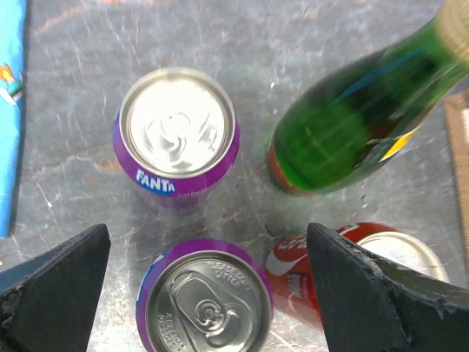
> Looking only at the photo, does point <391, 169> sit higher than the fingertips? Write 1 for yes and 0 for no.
1.
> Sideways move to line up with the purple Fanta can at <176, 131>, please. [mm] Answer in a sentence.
The left-right offset of the purple Fanta can at <176, 131> with respect to the end effector is 14 millimetres left.
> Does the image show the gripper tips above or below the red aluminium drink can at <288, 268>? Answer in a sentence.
In the image, the gripper tips are above the red aluminium drink can at <288, 268>.
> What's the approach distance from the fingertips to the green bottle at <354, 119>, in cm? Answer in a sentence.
The fingertips would draw level with the green bottle at <354, 119> after a forward move of 4.7 centimetres.
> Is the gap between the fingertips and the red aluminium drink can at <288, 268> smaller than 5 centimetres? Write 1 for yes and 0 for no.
0
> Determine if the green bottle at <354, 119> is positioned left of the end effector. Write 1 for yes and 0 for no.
0
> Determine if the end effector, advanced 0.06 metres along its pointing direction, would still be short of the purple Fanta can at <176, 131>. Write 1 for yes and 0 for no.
0
